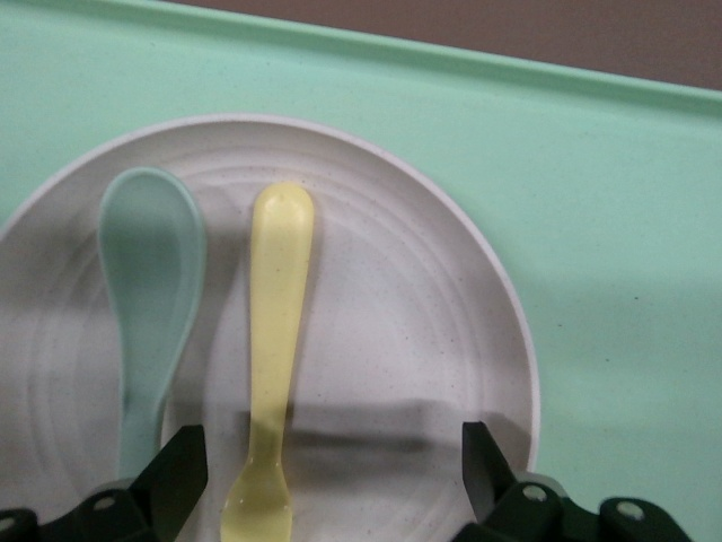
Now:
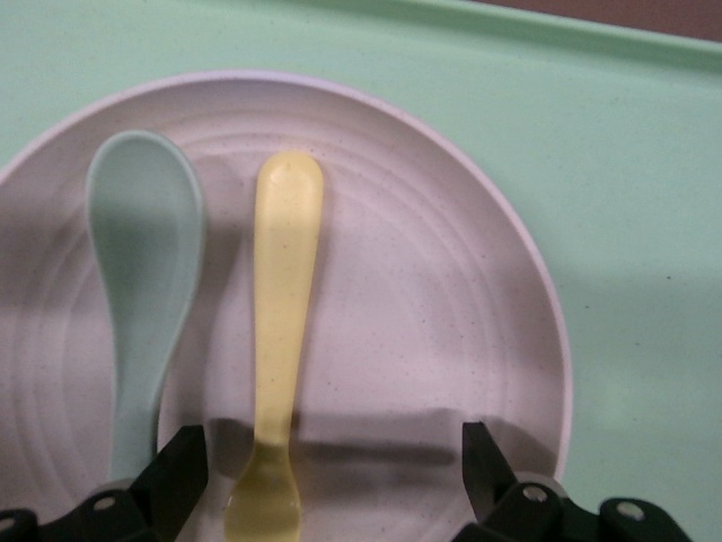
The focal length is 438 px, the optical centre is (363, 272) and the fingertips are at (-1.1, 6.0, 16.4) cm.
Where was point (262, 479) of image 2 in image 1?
[256, 481]
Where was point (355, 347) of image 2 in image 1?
[343, 362]
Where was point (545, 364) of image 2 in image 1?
[515, 373]
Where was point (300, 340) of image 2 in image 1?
[292, 356]
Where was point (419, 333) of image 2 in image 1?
[402, 349]
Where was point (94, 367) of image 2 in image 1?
[104, 374]
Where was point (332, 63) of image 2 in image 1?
[323, 101]
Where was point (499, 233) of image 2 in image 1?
[473, 259]
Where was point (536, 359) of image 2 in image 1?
[507, 370]
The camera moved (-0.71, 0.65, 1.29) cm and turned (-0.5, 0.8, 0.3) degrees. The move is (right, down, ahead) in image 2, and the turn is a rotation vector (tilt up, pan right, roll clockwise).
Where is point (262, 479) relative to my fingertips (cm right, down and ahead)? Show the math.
In image 1: (256, 481)
Lens distortion: small
With the camera's turn undone = (256, 481) rotated by (0.5, -0.8, -0.3) degrees = (251, 478)
Shift in x = 251 - 262 = -11 px
Pixels from centre = 251 - 363 = -112 px
Depth = (focal length · move right - pixels from centre · move ahead) / shift = (438 · (-0.71) - (-112) · 1.29) / (-11) = (-310.98 - (-144.48)) / (-11) = -166.5 / (-11) = 15.1 cm
Right of the camera = (x - centre x) · depth / focal length = (262 - 363) · 15.1 / 438 = -3.5 cm
Down from the camera = (y - centre y) · depth / focal length = (479 - 272) · 15.1 / 438 = 7.1 cm
From the fingertips = (right, down, depth) - fingertips = (-3.5, 7.1, 15.1) - (-1.1, 6.0, 16.4) = (-2.4, 1.1, -1.3) cm
Is that point where the fingertips would close? maybe
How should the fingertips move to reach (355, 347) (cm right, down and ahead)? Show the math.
In image 1: (343, 362)
Lens distortion: small
With the camera's turn undone = (343, 362) rotated by (0.5, -0.8, -0.3) degrees = (337, 358)
Shift in x = 337 - 355 = -18 px
Pixels from centre = 337 - 363 = -26 px
Depth = (focal length · move right - pixels from centre · move ahead) / shift = (438 · (-0.71) - (-26) · 1.29) / (-18) = (-310.98 - (-33.54)) / (-18) = -277.44 / (-18) = 15.4 cm
Right of the camera = (x - centre x) · depth / focal length = (355 - 363) · 15.4 / 438 = -0.3 cm
Down from the camera = (y - centre y) · depth / focal length = (347 - 272) · 15.4 / 438 = 2.6 cm
From the fingertips = (right, down, depth) - fingertips = (-0.3, 2.6, 15.4) - (-1.1, 6.0, 16.4) = (0.8, -3.4, -1.0) cm
Is that point where the fingertips would close? no
